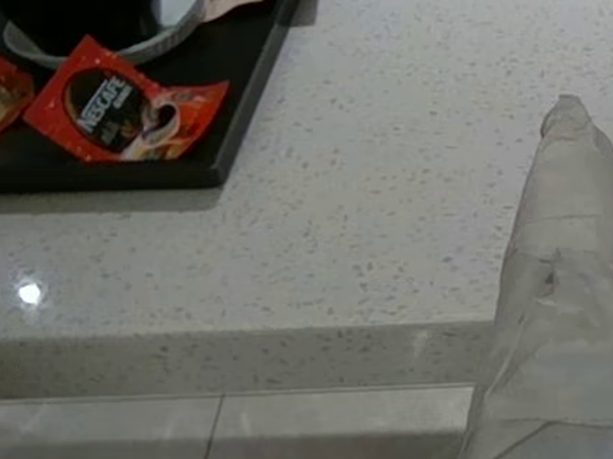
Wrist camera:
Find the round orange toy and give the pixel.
I'd need a view that shows the round orange toy, and this one doesn't.

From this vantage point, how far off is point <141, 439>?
Estimated at 144.4 centimetres.

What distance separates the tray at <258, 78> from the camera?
Its depth is about 46.4 centimetres.

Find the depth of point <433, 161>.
About 40.9 centimetres from the camera.

